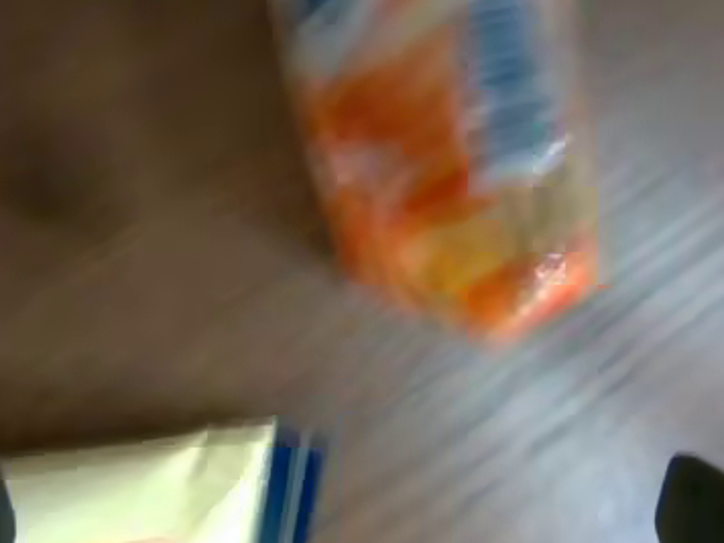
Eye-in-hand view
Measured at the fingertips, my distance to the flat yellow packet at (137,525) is 5.3 cm.
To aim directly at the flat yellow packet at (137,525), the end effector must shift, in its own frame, down.
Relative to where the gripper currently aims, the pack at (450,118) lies 1.9 cm to the right and 4.6 cm up.
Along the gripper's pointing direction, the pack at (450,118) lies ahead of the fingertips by 3.4 cm.
